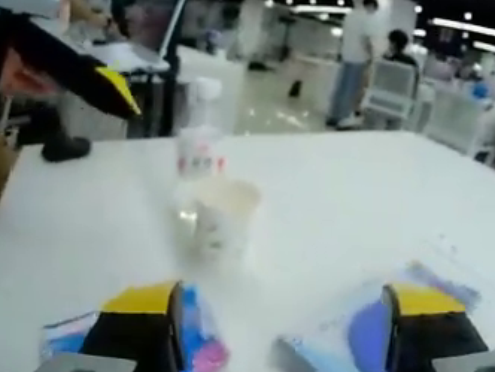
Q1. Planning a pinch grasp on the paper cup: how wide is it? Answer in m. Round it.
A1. 0.05 meters

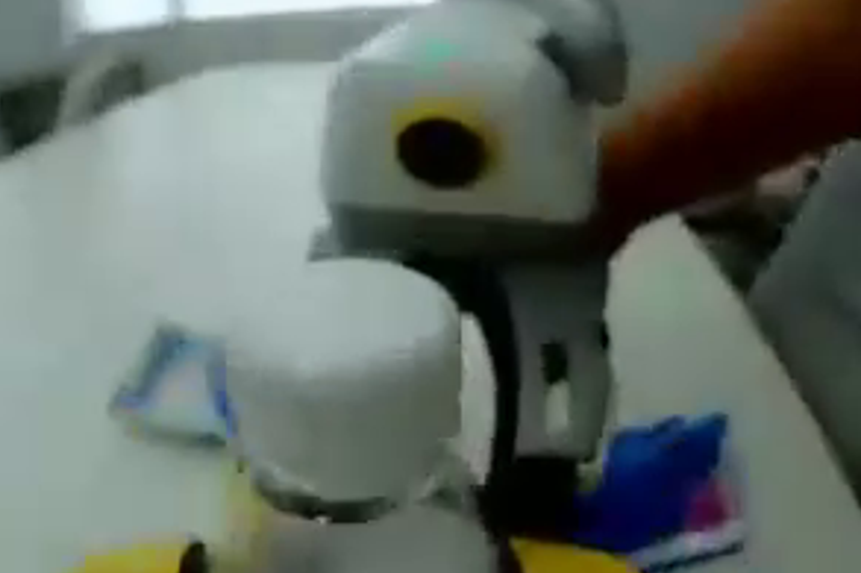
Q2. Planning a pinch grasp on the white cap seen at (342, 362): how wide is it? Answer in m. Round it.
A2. 0.03 meters

